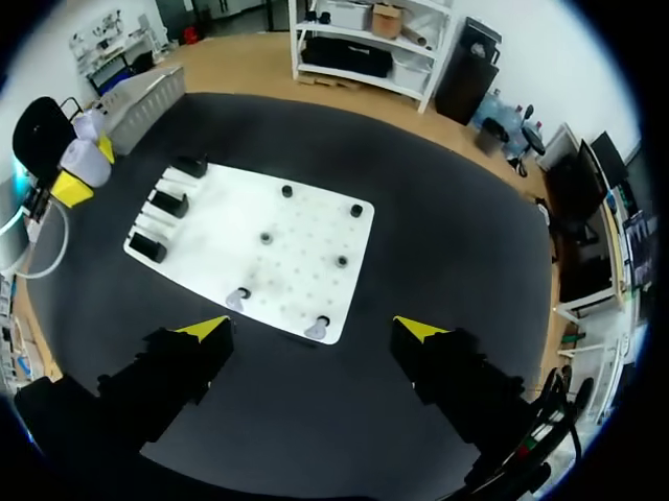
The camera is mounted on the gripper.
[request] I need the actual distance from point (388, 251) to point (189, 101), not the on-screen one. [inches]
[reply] about 19.1in
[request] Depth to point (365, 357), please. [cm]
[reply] about 19.5cm
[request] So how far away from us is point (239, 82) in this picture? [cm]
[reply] about 155.1cm
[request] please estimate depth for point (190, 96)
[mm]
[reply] about 349mm
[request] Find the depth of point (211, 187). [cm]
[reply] about 25.0cm
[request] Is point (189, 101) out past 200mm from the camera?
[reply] yes
